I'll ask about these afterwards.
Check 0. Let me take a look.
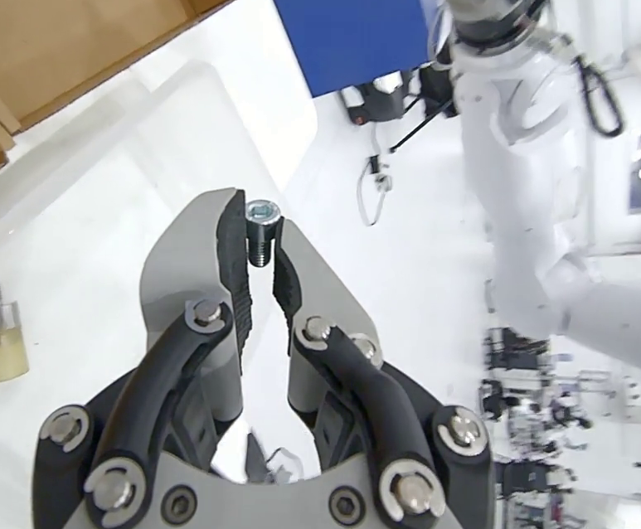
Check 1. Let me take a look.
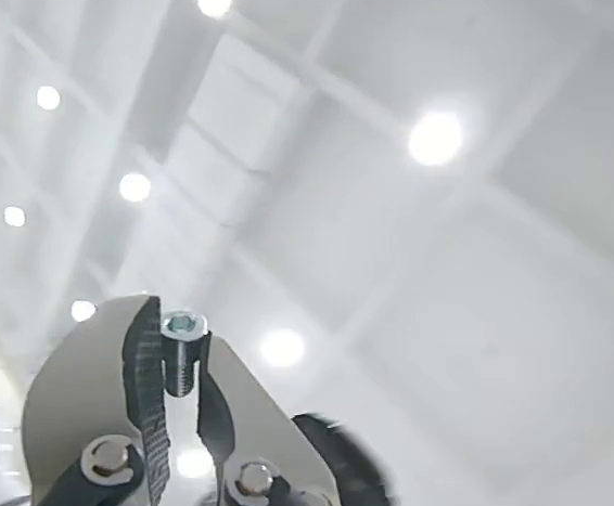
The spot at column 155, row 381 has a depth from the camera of 4.7 inches.
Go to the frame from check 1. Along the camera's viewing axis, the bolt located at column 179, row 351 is 4.8 inches out.
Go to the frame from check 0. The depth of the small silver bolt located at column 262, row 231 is 5.0 inches.
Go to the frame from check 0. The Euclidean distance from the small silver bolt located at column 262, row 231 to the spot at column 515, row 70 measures 13.0 inches.
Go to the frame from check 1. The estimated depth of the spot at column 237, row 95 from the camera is 209.2 inches.
